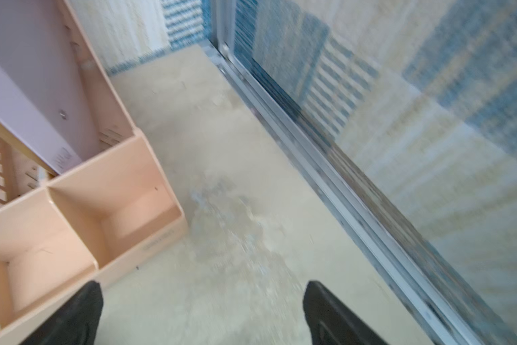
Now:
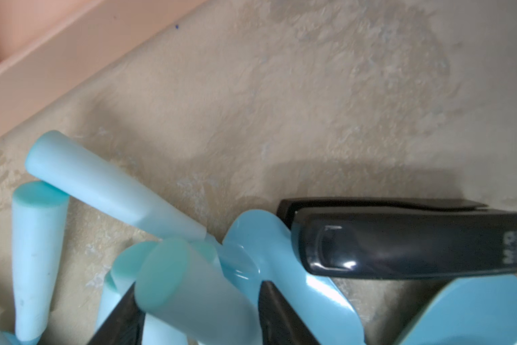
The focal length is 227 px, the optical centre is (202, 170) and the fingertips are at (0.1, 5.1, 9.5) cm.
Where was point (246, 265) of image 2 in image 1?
out of view
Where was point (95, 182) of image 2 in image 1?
out of view
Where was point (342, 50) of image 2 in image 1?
[240, 279]
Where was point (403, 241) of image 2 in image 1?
out of view
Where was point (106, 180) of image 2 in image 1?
out of view
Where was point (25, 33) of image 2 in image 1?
[37, 290]
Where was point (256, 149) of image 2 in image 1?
out of view
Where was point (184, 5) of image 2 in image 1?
[142, 259]
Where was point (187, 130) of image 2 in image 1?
out of view
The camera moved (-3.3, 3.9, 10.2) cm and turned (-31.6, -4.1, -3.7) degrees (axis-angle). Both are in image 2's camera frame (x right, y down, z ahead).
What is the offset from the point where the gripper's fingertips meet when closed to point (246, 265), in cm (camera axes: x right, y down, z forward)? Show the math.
Same point in image 1: out of view, so can't triangulate
Depth ~ 13.1 cm
Right of the camera ~ 2.5 cm
Down from the camera ~ 5.1 cm
From the fingertips = (right, down, depth) - fingertips = (2.5, 5.1, 13.1) - (0.1, 5.1, 9.5) = (2.4, 0.0, 3.6) cm
Would closing now pinch that exact spot? no
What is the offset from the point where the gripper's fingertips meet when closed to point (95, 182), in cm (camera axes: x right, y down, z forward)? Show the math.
Same point in image 1: out of view, so can't triangulate
Depth ~ 11.9 cm
Right of the camera = (x - centre x) * depth / focal length = (95 - 202) * 11.9 / 227 = -5.6 cm
Down from the camera = (y - centre y) * depth / focal length = (182 - 170) * 11.9 / 227 = 0.6 cm
From the fingertips = (right, down, depth) - fingertips = (-5.6, 0.6, 11.9) - (0.1, 5.1, 9.5) = (-5.7, -4.5, 2.4) cm
Would closing now pinch that exact spot? no
